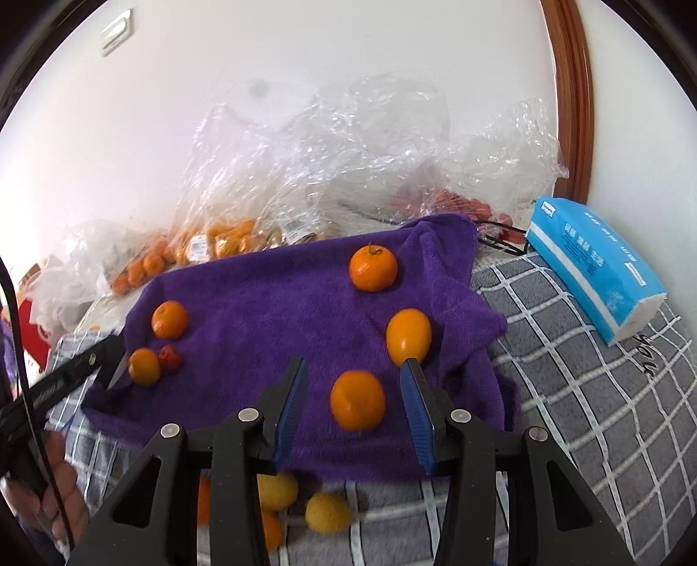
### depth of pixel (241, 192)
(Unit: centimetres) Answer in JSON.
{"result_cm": 33.0}

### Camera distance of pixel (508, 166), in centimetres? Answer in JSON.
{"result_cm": 29.0}

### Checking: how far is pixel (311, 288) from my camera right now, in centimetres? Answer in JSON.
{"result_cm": 26.0}

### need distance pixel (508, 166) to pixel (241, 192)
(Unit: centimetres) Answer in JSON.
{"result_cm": 36.9}

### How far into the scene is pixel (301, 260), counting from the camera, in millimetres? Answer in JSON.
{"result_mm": 271}

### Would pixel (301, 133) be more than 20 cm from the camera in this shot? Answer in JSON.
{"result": true}

